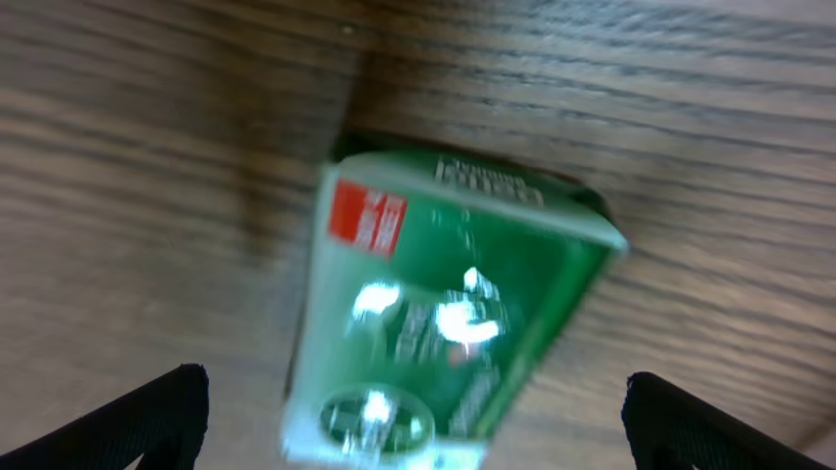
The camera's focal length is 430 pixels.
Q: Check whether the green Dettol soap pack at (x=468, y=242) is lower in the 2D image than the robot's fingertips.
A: no
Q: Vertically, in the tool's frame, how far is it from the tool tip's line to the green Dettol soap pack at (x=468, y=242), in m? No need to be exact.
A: 0.04 meters up
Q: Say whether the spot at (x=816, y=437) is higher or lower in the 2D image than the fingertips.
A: lower
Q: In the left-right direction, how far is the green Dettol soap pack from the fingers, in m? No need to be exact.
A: 0.01 meters to the right
